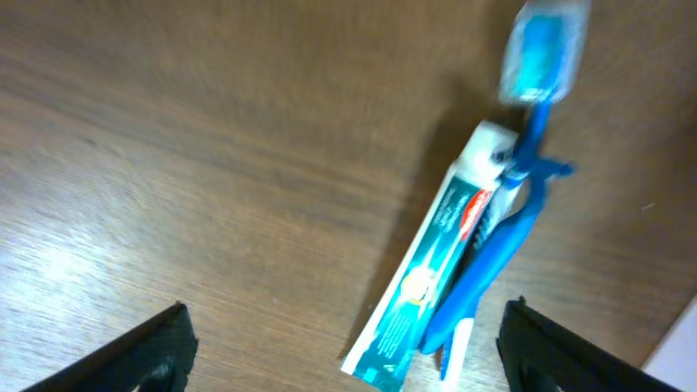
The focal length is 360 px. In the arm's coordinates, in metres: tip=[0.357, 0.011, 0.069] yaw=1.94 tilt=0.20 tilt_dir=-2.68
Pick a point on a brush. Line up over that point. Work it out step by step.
Brush: pixel (512, 218)
Where the gripper would land: (350, 224)
Error right in the image ~ 0.067 m
Error up in the image ~ 0.012 m
Image right, in the arm's axes = (cos(yaw), sin(yaw)) = (cos(1.94), sin(1.94)) = (-0.361, 0.933)
Image up, in the arm's axes = (-sin(yaw), cos(yaw)) = (-0.933, -0.361)
Move = error right * image right + error up * image up = 0.067 * (-0.361, 0.933) + 0.012 * (-0.933, -0.361) = (-0.035, 0.058) m
Goal = tip + move = (0.357, 0.011) + (-0.035, 0.058) = (0.322, 0.069) m
Length of the move = sqrt((-0.035)**2 + 0.058**2) = 0.068 m
Already lined up (within 0.02 m)? 0.068 >= 0.02, so no
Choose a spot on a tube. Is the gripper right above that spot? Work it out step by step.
Tube: pixel (436, 261)
Where the gripper would land: (350, 224)
Error right in the image ~ 0.038 m
Error up in the image ~ -0.010 m
Image right, in the arm's axes = (cos(yaw), sin(yaw)) = (cos(1.94), sin(1.94)) = (-0.361, 0.933)
Image up, in the arm's axes = (-sin(yaw), cos(yaw)) = (-0.933, -0.361)
Move = error right * image right + error up * image up = 0.038 * (-0.361, 0.933) + (-0.010) * (-0.933, -0.361) = (-0.004, 0.039) m
Goal = tip + move = (0.357, 0.011) + (-0.004, 0.039) = (0.353, 0.050) m
Length of the move = sqrt((-0.004)**2 + 0.039**2) = 0.039 m
Lined up (within 0.02 m)? 0.039 >= 0.02, so no
